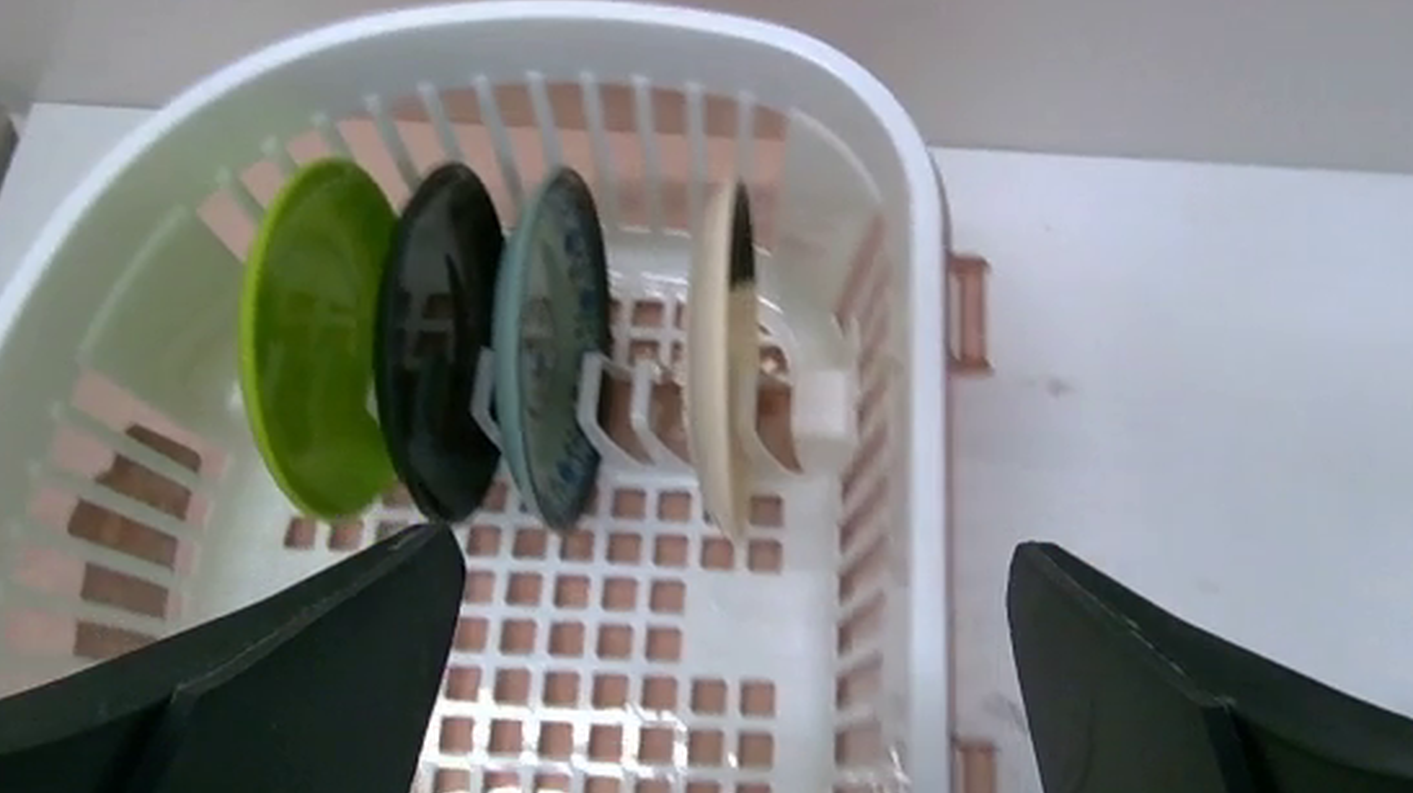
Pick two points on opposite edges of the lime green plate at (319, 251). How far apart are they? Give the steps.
Physical size ≈ 13.8 cm
Edge pixels: (316, 515), (320, 161)
Size in the image = sqrt((320 - 316)^2 + (515 - 161)^2) = 354 px
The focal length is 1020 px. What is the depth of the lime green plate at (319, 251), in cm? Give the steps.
Depth = focal length * physical size / size in the image = 1020 * 13.8 / 354 = 39.8 cm
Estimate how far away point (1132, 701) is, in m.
0.098
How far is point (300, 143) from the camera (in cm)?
40.9
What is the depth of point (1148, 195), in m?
0.564
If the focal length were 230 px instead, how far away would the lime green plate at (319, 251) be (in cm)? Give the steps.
Depth = focal length * physical size / size in the image = 230 * 13.8 / 354 = 9.0 cm
